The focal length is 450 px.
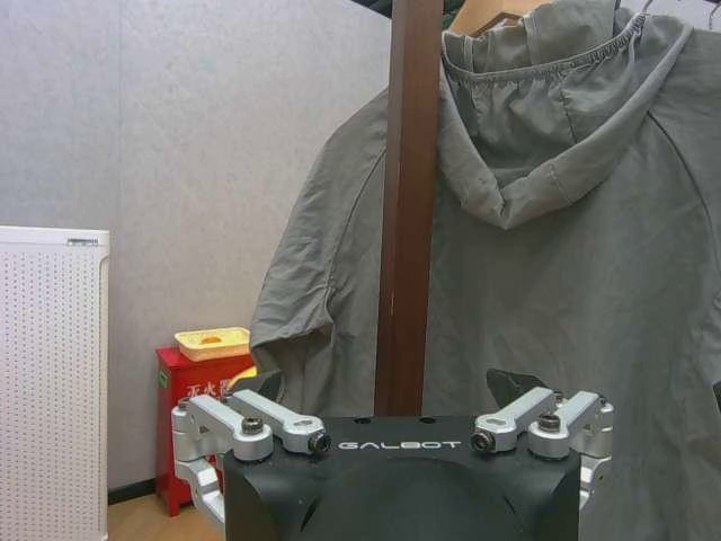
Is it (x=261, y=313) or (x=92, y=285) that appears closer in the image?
(x=261, y=313)

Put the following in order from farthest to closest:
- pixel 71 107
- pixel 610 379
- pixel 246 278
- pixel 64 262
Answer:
pixel 246 278 > pixel 71 107 > pixel 64 262 > pixel 610 379

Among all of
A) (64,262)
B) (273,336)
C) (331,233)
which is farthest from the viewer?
(64,262)

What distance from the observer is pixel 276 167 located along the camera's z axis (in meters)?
1.928

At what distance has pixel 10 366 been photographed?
1102 millimetres

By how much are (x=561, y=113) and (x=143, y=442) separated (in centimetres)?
182.6

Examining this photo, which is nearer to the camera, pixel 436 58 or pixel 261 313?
pixel 436 58

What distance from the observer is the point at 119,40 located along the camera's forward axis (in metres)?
1.524

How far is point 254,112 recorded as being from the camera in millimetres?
1846

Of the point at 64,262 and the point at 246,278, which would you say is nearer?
the point at 64,262

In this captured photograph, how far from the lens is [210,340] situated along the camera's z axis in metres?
1.661

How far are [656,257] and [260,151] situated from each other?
175.5 centimetres

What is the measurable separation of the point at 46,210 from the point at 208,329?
2.282ft

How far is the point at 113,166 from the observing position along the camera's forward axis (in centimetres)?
153.8

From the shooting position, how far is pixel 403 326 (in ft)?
1.372

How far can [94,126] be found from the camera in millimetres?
1493

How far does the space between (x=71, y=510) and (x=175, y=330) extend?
2.190ft

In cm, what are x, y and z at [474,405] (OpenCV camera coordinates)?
(11.3, 13.0, 44.5)

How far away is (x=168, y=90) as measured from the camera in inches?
64.22

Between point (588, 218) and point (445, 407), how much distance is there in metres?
0.240

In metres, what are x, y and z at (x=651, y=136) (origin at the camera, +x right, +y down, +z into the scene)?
(0.218, -0.104, 0.331)

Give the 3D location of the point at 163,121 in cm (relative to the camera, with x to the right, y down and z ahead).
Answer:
(-73.5, -57.2, 163.1)

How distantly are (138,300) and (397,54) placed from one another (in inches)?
59.68
